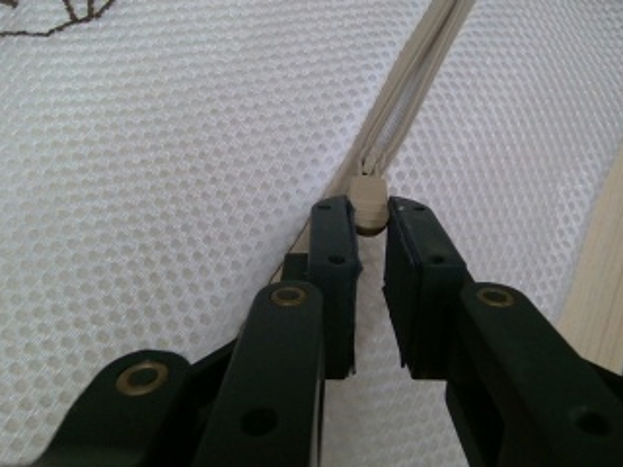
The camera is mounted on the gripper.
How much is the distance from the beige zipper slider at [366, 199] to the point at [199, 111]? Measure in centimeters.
7 cm.

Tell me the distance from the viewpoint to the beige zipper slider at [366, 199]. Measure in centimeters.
11 cm.

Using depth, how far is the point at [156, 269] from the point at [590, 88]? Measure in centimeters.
17 cm.

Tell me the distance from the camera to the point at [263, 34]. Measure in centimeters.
15 cm.

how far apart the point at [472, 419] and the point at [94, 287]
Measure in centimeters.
11 cm.

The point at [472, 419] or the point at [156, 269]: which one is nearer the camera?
The point at [472, 419].

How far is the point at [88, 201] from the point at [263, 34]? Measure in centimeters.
8 cm.

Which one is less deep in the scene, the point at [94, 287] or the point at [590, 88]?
The point at [94, 287].

